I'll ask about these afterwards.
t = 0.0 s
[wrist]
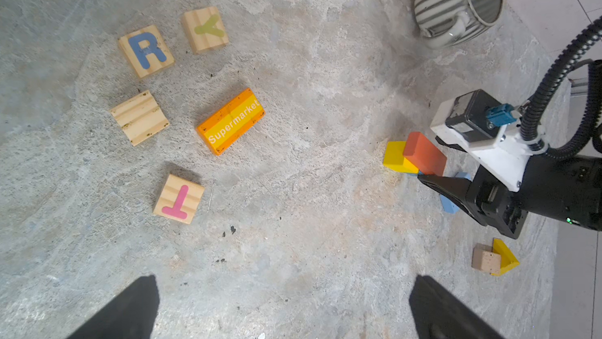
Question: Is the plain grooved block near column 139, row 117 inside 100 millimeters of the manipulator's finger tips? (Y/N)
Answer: N.

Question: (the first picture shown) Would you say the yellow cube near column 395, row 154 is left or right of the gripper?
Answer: Right.

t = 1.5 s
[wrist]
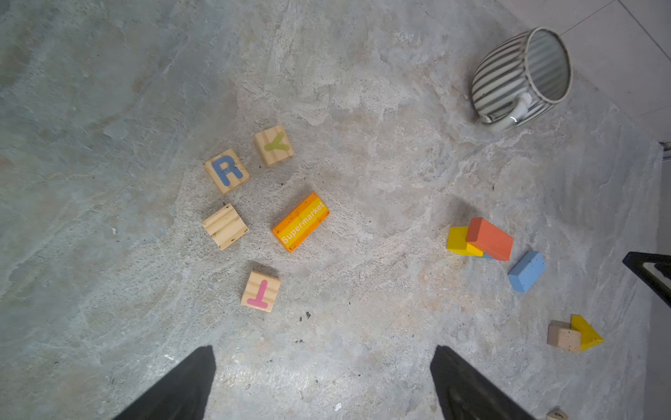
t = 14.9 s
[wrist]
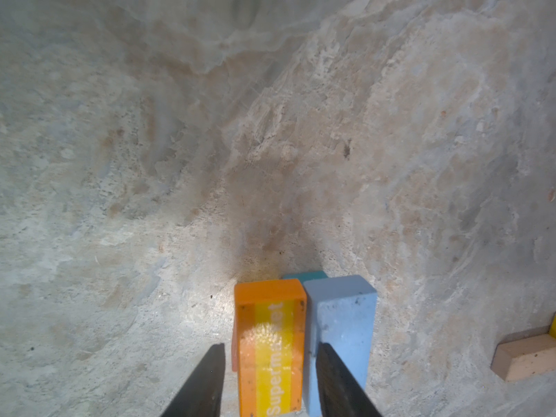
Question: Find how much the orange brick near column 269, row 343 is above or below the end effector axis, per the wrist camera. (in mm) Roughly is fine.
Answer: 5 millimeters up.

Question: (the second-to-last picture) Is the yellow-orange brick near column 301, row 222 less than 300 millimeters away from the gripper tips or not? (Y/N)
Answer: Y.

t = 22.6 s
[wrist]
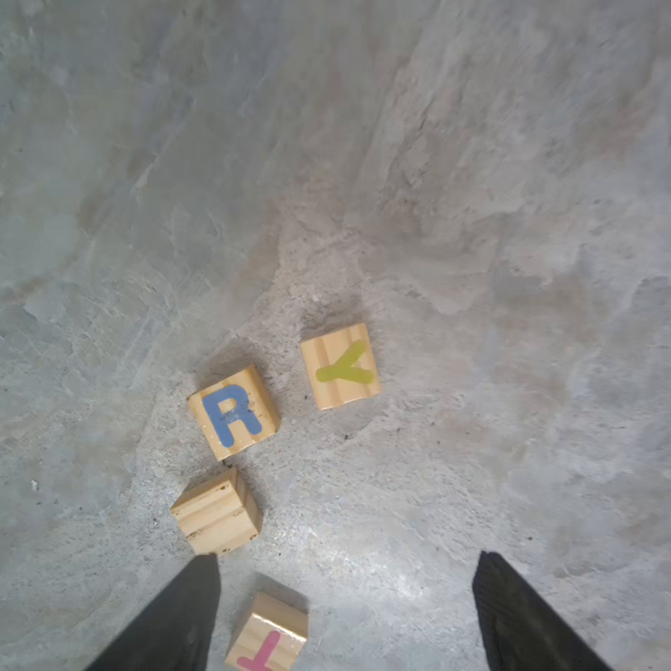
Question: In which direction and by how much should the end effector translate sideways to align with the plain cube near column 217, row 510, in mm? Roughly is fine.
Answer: 57 millimeters left.

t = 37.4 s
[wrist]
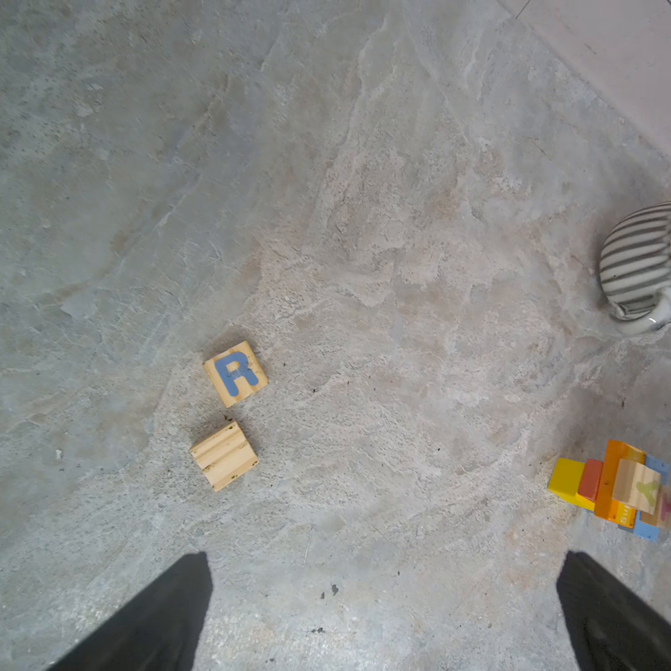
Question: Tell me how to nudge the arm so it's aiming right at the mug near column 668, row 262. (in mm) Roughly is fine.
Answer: 236 millimeters right, 16 millimeters up.

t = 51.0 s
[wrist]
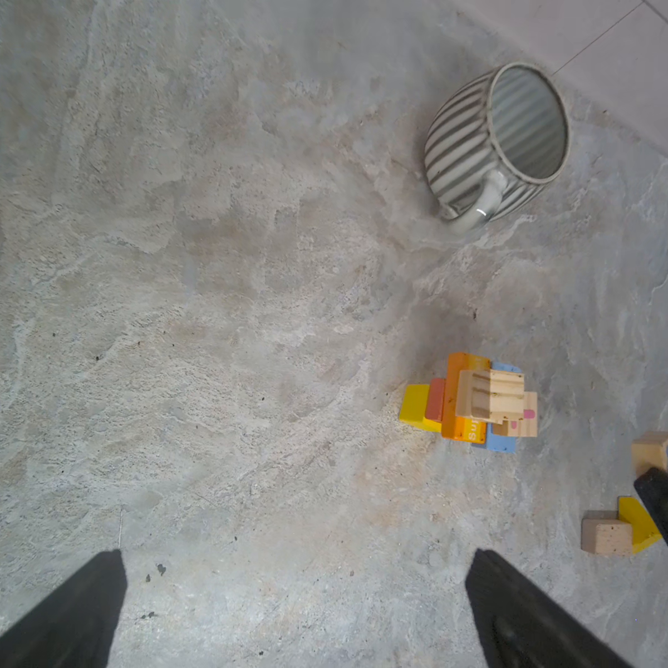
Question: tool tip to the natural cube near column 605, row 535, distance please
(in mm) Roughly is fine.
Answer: ~444 millimeters.

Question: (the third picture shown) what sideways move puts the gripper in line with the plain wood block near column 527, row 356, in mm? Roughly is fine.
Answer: 233 millimeters right.

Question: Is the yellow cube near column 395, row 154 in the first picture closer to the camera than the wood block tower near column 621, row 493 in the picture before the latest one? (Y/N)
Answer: N.

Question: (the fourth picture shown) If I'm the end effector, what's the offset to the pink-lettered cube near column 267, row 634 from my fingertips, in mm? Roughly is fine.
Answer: 37 millimeters left, 104 millimeters down, 46 millimeters forward.

